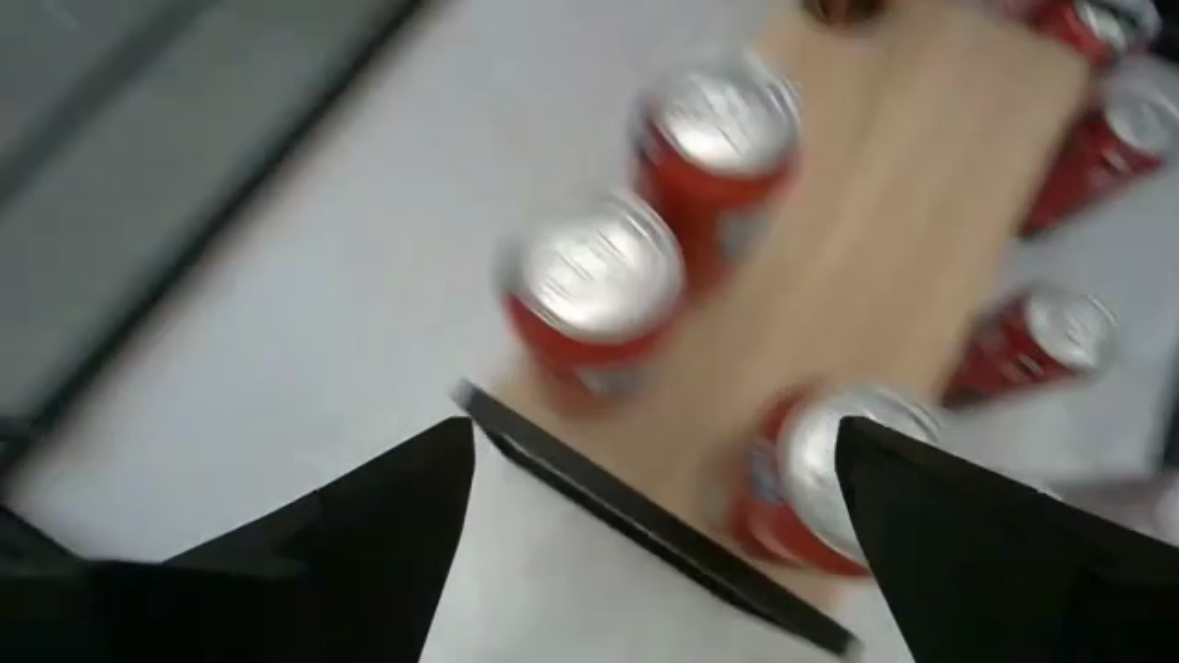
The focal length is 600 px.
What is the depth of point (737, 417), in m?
0.309
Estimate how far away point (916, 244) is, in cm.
34.4
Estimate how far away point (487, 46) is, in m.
0.556
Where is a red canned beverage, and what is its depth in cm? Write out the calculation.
Position in the image: (1041, 341)
Endpoints: (1014, 296), (1035, 386)
Size in the image = sqrt((1035 - 1014)^2 + (386 - 296)^2) = 92 px
True size: about 5.6 cm
Depth = focal length * true size / size in the image = 600 * 5.6 / 92 = 36.5 cm
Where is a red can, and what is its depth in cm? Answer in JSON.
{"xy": [1124, 139], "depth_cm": 39.9}
